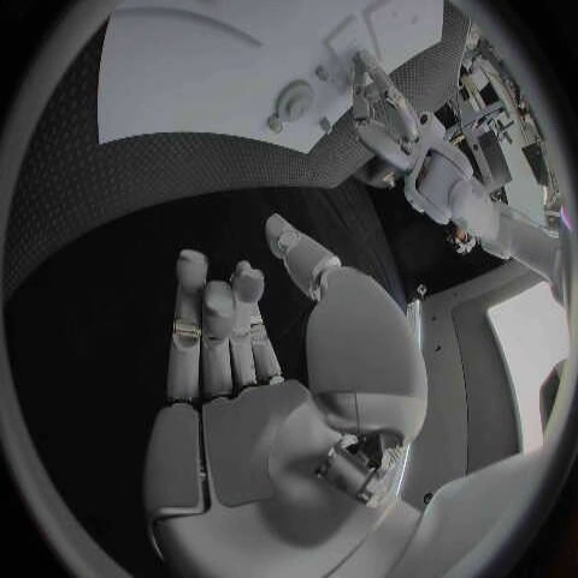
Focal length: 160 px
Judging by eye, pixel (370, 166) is 123.4 cm from the camera.
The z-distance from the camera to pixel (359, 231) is 212.4 cm.
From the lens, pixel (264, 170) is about 32.9 cm away.
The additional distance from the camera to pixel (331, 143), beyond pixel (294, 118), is 16.5 cm.
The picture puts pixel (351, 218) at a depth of 202.1 cm.
